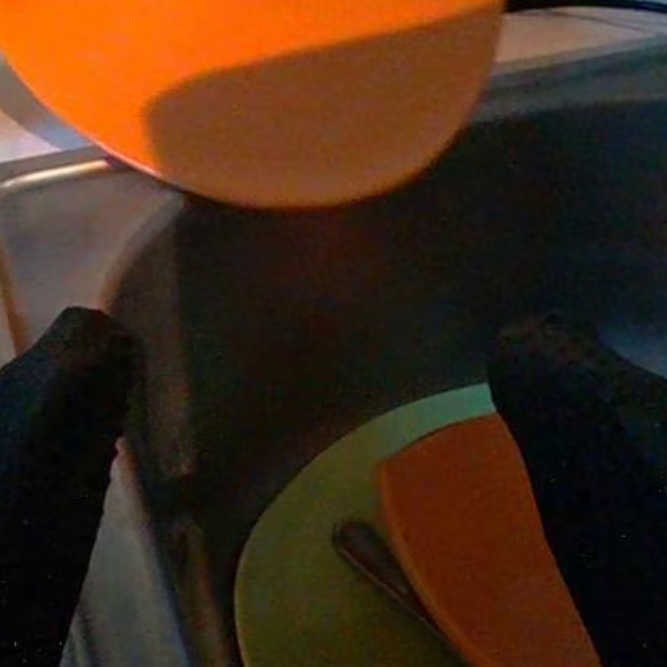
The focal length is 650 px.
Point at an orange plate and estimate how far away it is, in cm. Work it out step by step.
Position in the image: (262, 55)
Edges: (7, 57), (492, 57)
Apparent size = 492 - 7 = 485 px
Physical size ≈ 19.2 cm
Distance from the camera = focal length × physical size / apparent size = 650 × 19.2 / 485 = 25.7 cm
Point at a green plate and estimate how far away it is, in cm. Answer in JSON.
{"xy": [312, 623], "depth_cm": 26.4}
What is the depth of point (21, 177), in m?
0.234
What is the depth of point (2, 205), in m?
0.227
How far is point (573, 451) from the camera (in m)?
0.079
